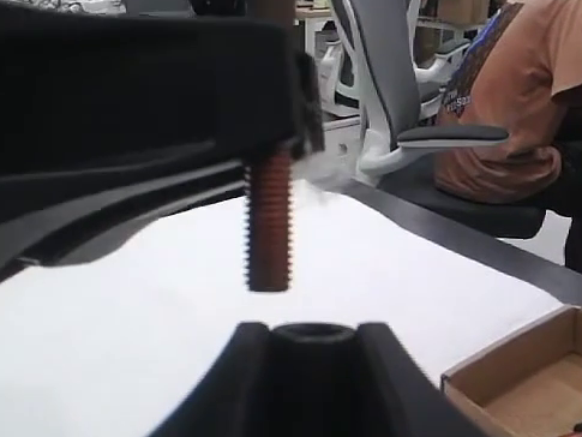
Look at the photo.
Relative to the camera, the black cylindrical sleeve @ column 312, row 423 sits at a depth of 10.7 cm.
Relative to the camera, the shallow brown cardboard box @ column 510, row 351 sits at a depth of 43.2 cm.
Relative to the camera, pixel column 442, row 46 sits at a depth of 333.2 cm.
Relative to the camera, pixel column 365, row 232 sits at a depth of 69.6 cm.
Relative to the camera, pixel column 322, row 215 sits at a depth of 74.6 cm.
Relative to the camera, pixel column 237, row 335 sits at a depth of 11.0 cm.
